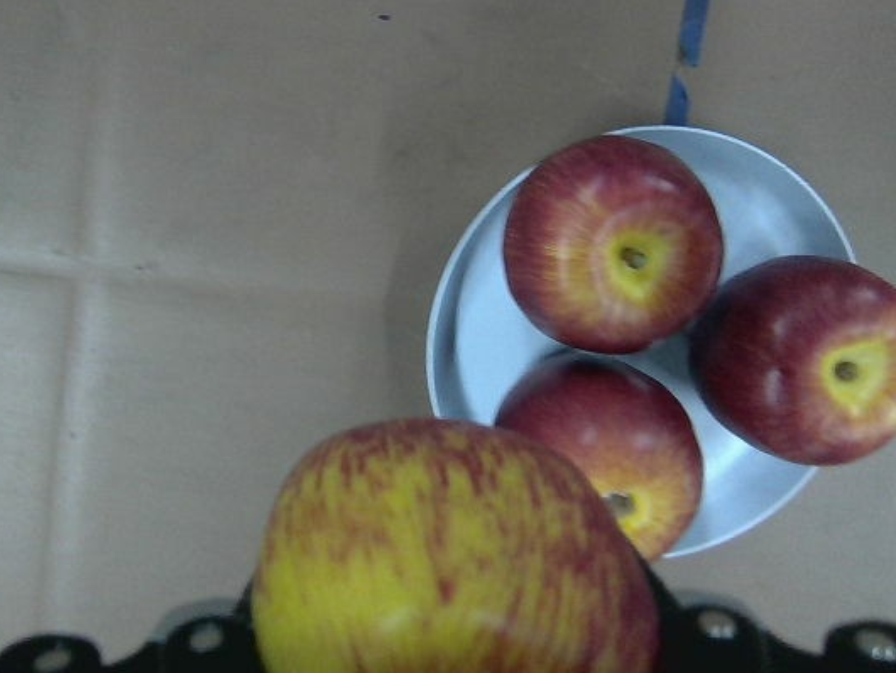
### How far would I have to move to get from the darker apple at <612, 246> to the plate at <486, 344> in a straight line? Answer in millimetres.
Roughly 88 mm.

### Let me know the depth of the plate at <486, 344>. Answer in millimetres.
328 mm, roughly.

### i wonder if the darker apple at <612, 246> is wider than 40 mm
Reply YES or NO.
YES.

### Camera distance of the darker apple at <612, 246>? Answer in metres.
Its depth is about 0.26 m.

